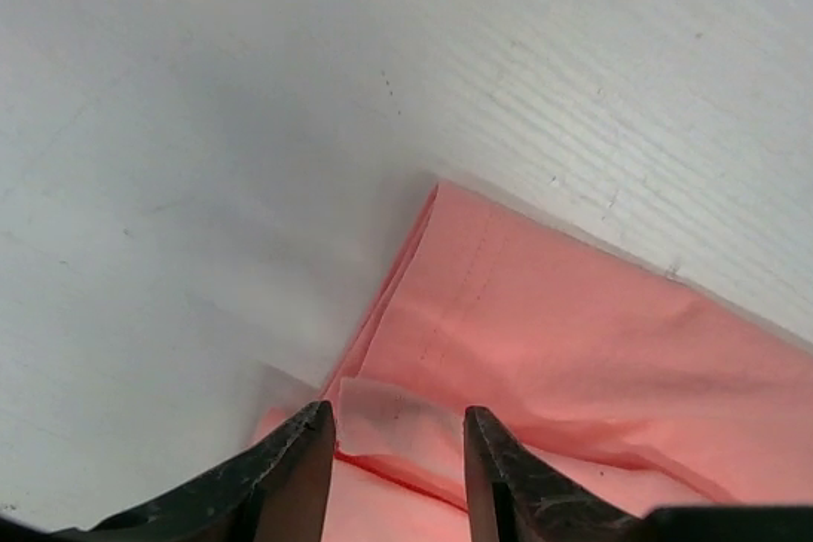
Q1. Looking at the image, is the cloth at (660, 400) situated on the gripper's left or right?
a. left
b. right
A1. b.

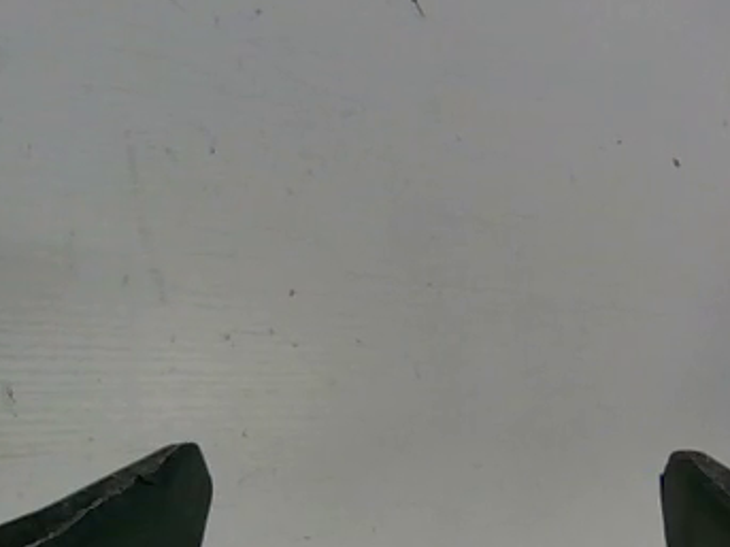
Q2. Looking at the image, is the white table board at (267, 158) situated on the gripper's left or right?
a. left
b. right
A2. a.

